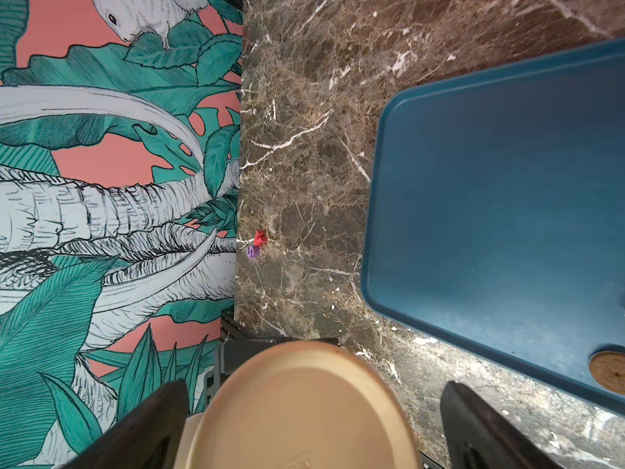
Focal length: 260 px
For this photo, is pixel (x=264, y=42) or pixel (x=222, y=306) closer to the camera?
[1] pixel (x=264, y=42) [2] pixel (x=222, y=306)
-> 1
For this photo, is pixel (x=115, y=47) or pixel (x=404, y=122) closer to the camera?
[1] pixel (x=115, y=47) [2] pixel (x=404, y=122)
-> 2
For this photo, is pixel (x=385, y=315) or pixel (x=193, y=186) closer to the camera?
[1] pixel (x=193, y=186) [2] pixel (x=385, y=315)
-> 2
